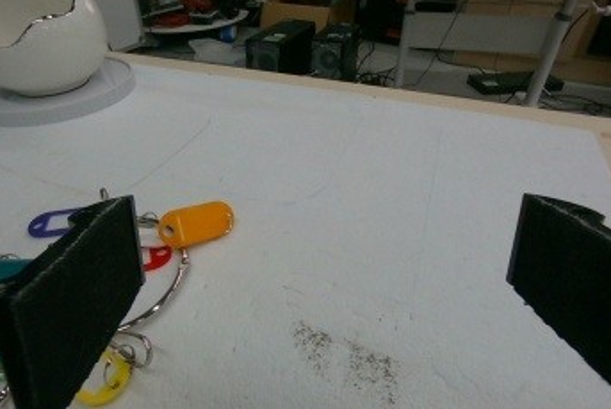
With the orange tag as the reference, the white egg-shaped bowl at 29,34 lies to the left in the picture.
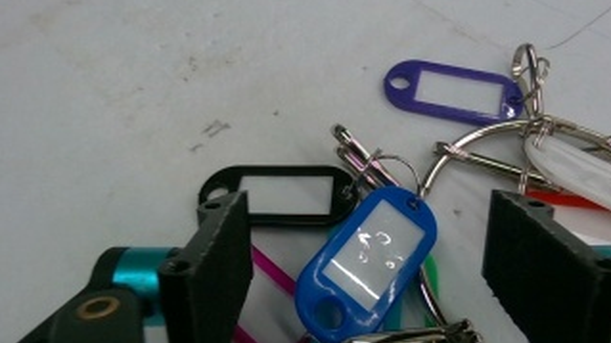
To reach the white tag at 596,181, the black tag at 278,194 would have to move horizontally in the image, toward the right.
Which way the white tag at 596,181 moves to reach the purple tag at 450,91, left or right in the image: left.
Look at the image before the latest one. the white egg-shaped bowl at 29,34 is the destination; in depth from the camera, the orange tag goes farther
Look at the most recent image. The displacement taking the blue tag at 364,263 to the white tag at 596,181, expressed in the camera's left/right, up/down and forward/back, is 2.7 in to the right, 0.8 in up and 0.8 in forward.
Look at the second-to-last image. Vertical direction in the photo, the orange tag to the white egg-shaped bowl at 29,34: up.
